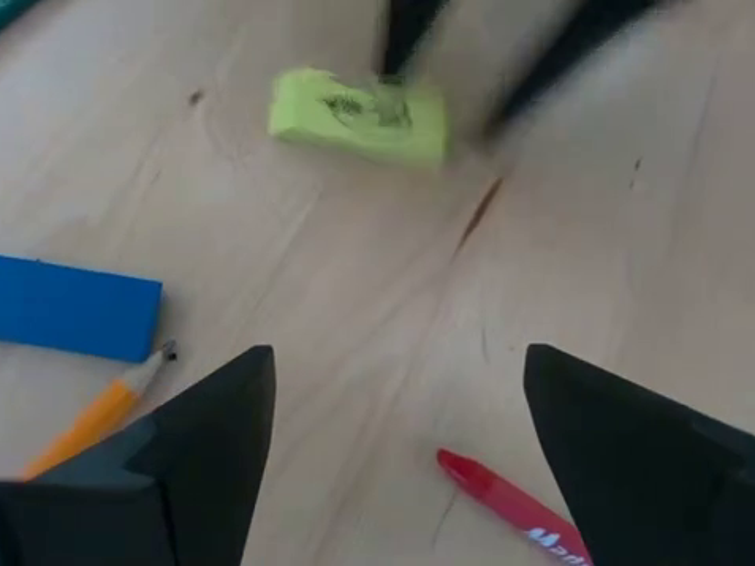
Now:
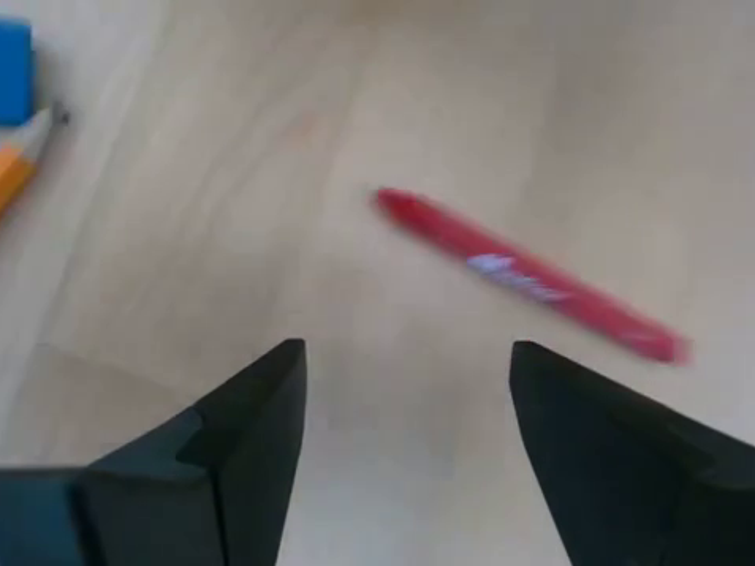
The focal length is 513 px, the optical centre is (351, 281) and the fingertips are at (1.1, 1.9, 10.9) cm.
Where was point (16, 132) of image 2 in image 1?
[128, 372]
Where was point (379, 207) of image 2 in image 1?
[439, 466]
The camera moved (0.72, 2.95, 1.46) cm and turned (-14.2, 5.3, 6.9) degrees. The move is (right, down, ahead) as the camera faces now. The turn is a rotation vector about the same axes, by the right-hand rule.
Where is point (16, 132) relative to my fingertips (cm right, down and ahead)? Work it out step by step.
Same point in image 1: (128, 372)
Lens distortion: small
With the camera's turn undone = (128, 372) rotated by (14.2, -5.3, -6.9) degrees = (80, 275)
Parallax in y = 275 - 132 = 143 px
Pixels from centre = 275 - 281 = -6 px
Depth = (focal length * move down - pixels from centre * move ahead) / parallax = (513 * 2.95 - (-6) * 1.46) / 143 = (1513.35 - (-8.76)) / 143 = 1522.11 / 143 = 10.6 cm
Right of the camera = (x - centre x) * depth / focal length = (16 - 351) * 10.6 / 513 = -6.9 cm
Down from the camera = (y - centre y) * depth / focal length = (132 - 281) * 10.6 / 513 = -3.1 cm
Offset = (right, down, depth) - fingertips = (-6.9, -3.1, 10.6) - (1.1, 1.9, 10.9) = (-8.0, -5.0, -0.3) cm
Would the fingertips close on that exact spot? no
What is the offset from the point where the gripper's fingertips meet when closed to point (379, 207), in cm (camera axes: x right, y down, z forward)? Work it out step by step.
Same point in image 1: (439, 466)
Lens distortion: small
With the camera's turn undone = (439, 466) rotated by (14.2, -5.3, -6.9) degrees = (400, 322)
Parallax in y = 322 - 207 = 115 px
Pixels from centre = 322 - 281 = 41 px
Depth = (focal length * move down - pixels from centre * move ahead) / parallax = (513 * 2.95 - 41 * 1.46) / 115 = (1513.35 - 59.86) / 115 = 1453.49 / 115 = 12.6 cm
Right of the camera = (x - centre x) * depth / focal length = (379 - 351) * 12.6 / 513 = 0.7 cm
Down from the camera = (y - centre y) * depth / focal length = (207 - 281) * 12.6 / 513 = -1.8 cm
Offset = (right, down, depth) - fingertips = (0.7, -1.8, 12.6) - (1.1, 1.9, 10.9) = (-0.4, -3.7, 1.7) cm
Would the fingertips close on that exact spot? no
